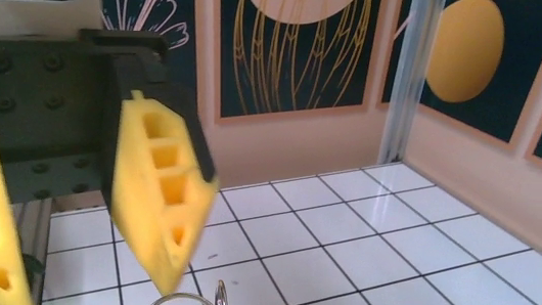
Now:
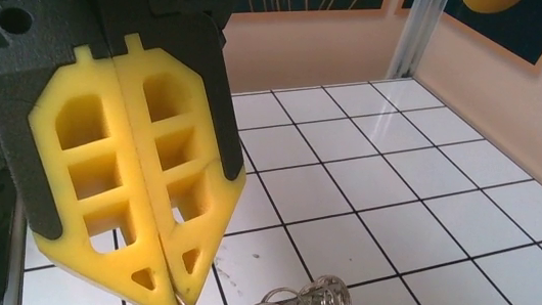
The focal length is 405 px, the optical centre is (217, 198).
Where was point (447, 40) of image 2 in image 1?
[427, 127]
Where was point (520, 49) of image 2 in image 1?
[493, 130]
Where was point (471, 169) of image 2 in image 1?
[469, 242]
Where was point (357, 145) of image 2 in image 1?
[354, 227]
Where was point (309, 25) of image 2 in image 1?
[299, 122]
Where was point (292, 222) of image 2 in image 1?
out of view
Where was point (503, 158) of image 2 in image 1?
[498, 230]
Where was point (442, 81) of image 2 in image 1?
[429, 163]
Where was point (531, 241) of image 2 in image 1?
out of view
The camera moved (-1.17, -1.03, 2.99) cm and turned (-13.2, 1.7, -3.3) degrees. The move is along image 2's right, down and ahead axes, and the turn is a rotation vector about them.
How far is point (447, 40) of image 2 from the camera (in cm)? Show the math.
Same point in image 1: (427, 127)
Lens distortion: small
Without the rotation = (427, 127) rotated by (13.2, -1.7, 3.3) degrees = (432, 40)
Parallax in x = 432 − 447 = -15 px
Pixels from centre = 432 − 217 = 215 px
Depth = (focal length × move right − pixels from centre × move ahead) / parallax = (405 × (-1.17) − 215 × 2.99) / (-15) = (-473.85 − 642.85) / (-15) = -1116.7 / (-15) = 74.4 cm
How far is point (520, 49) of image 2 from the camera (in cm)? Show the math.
Same point in image 1: (493, 130)
Lens distortion: small
Without the rotation = (493, 130) rotated by (13.2, -1.7, 3.3) degrees = (499, 48)
Parallax in x = 499 − 520 = -21 px
Pixels from centre = 499 − 217 = 282 px
Depth = (focal length × move right − pixels from centre × move ahead) / parallax = (405 × (-1.17) − 282 × 2.99) / (-21) = (-473.85 − 843.18) / (-21) = -1317.03 / (-21) = 62.7 cm
